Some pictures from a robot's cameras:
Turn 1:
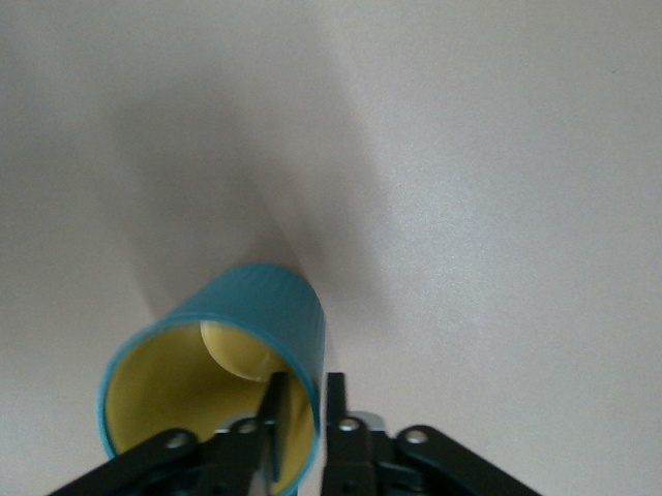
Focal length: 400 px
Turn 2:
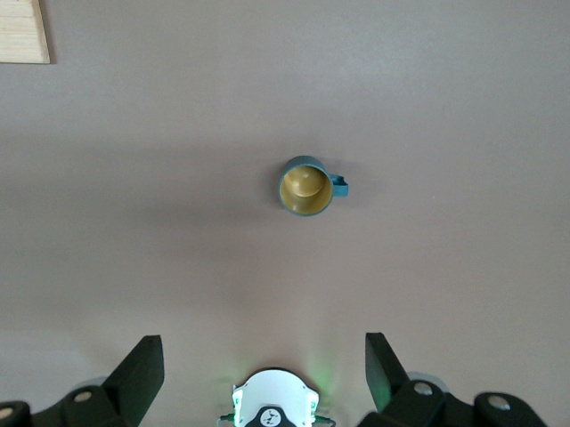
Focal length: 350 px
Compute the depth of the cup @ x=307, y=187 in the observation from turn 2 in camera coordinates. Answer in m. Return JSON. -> {"value_m": 0.60}
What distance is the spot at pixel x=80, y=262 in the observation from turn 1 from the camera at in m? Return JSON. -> {"value_m": 0.23}
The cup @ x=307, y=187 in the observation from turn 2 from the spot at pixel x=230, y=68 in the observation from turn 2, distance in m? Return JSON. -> {"value_m": 0.23}
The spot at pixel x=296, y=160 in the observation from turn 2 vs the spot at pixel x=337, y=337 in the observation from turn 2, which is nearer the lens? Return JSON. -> {"value": "spot at pixel x=296, y=160 in the observation from turn 2"}
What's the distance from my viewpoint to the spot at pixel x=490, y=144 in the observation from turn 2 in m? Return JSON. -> {"value_m": 0.57}
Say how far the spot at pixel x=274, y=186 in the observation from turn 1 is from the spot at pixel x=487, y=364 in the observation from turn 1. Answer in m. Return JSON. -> {"value_m": 0.16}
